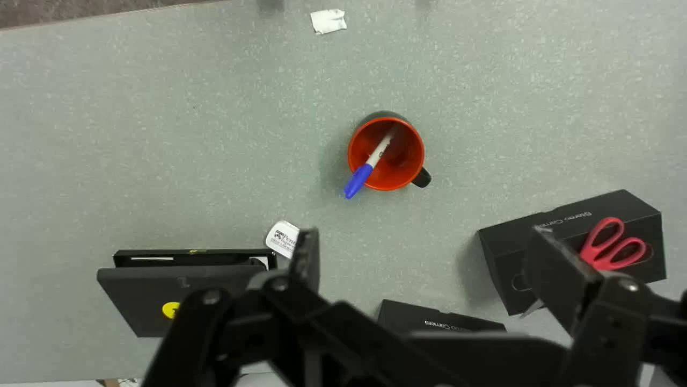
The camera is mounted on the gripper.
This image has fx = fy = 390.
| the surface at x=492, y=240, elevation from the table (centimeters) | 3.0 |
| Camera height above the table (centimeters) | 52.6 |
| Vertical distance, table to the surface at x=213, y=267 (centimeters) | 4.4 |
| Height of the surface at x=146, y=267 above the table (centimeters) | 4.1 |
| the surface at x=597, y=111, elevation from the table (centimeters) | 0.0 |
